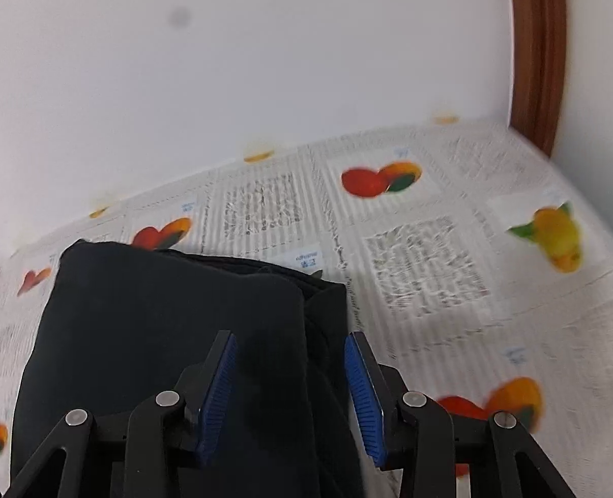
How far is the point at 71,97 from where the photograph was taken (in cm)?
26.9

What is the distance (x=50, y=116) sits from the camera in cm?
27.4

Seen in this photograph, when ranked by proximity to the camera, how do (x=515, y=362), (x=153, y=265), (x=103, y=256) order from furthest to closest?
(x=103, y=256)
(x=153, y=265)
(x=515, y=362)

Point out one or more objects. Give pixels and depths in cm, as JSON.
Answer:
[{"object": "tablecloth", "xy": [463, 269], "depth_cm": 21.4}, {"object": "garment", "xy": [163, 319], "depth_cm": 16.5}]

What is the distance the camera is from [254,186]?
0.332 m

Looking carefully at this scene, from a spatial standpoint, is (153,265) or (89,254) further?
(89,254)

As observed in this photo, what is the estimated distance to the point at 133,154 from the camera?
34.2cm

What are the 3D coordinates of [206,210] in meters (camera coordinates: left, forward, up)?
(0.107, 0.325, 0.042)

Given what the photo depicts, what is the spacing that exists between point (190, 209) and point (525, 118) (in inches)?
17.97

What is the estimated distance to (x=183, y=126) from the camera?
0.332 metres

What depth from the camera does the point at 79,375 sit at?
14.7 centimetres

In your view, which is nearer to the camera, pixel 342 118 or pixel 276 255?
pixel 276 255

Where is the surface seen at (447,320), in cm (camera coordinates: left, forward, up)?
(-9.5, 19.2, -4.7)

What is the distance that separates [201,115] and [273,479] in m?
0.352

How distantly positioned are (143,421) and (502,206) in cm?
29.4

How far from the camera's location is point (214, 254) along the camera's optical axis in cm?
27.9

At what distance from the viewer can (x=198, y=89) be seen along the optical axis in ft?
0.996

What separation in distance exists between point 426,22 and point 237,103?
9.46 inches
